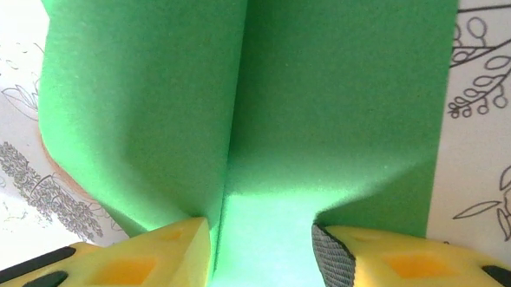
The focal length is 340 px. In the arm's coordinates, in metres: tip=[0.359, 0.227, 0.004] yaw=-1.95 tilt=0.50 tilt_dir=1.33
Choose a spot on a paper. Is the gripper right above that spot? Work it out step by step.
Paper: pixel (337, 68)
Going straight down, the gripper lands at: (275, 228)
Error right in the image: about 0.013 m
Error up in the image: about 0.050 m
Image right, in the arm's axes = (cos(yaw), sin(yaw)) = (cos(-1.95), sin(-1.95)) = (-0.370, -0.929)
Image up, in the arm's axes = (-sin(yaw), cos(yaw)) = (0.929, -0.370)
Move = error right * image right + error up * image up = 0.013 * (-0.370, -0.929) + 0.050 * (0.929, -0.370) = (0.042, -0.031) m
New position = tip + move = (0.359, 0.227) + (0.042, -0.031) = (0.401, 0.196) m
Length of the move = sqrt(0.042^2 + (-0.031)^2) = 0.052 m
Lined up (within 0.02 m)? 0.052 >= 0.02, so no
